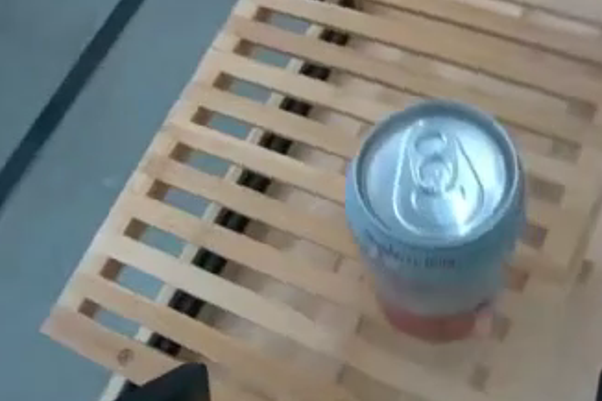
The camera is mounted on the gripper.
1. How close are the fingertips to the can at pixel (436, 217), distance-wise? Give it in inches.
3.8 in
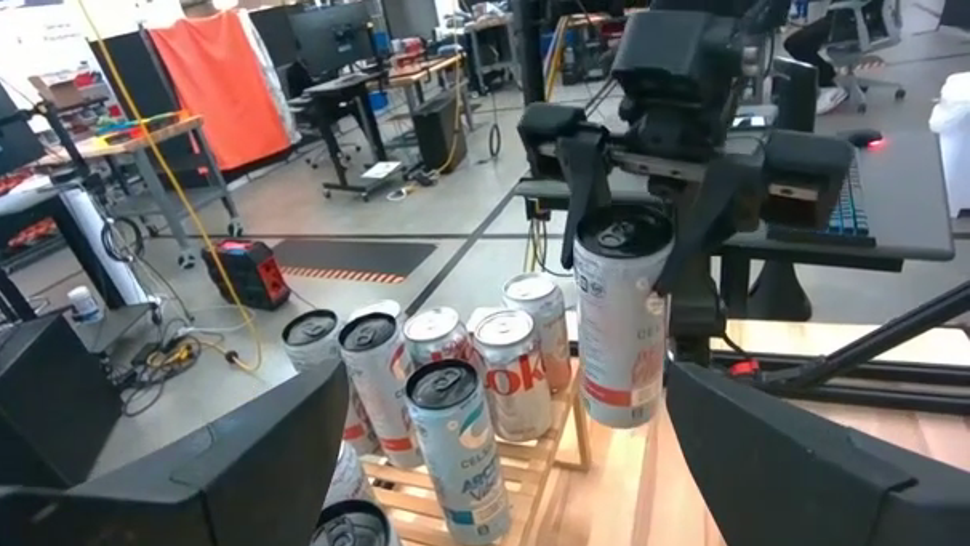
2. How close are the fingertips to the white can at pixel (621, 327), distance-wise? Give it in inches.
8.6 in
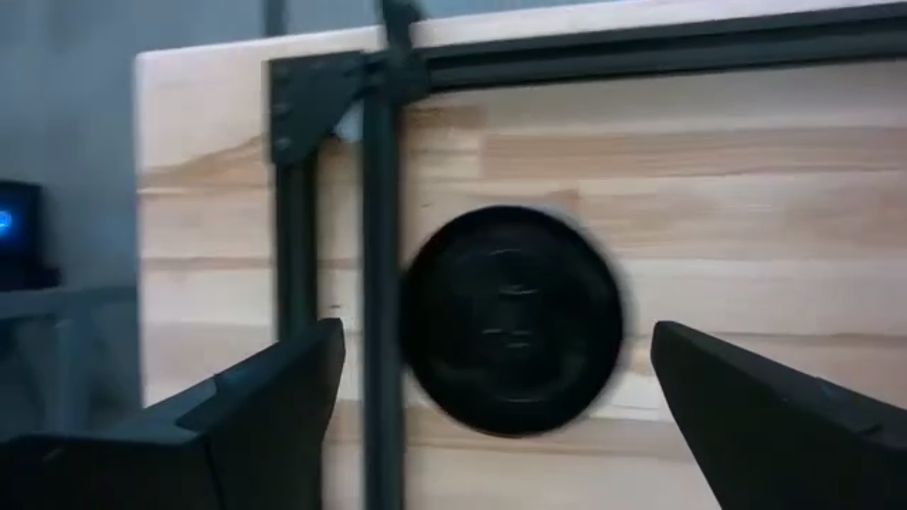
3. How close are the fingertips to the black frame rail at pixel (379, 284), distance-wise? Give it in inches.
6.1 in
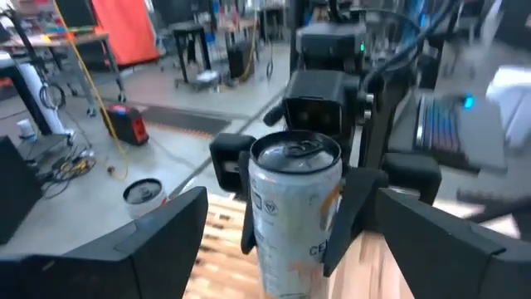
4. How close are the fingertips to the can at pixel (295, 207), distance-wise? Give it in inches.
1.6 in
